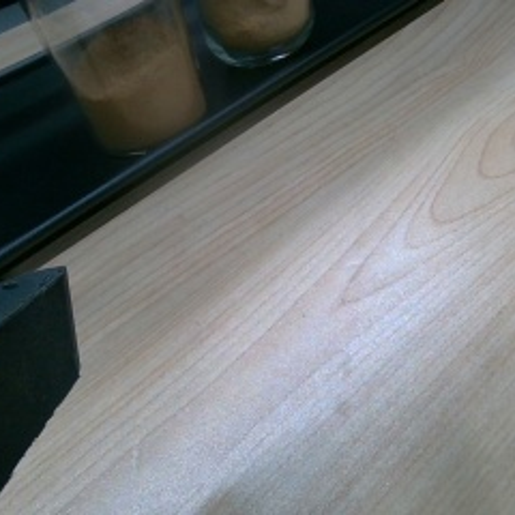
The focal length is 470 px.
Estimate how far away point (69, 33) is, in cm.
22.1
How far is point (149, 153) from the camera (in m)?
0.25
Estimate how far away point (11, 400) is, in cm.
7.0
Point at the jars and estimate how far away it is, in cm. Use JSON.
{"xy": [131, 71], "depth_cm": 23.2}
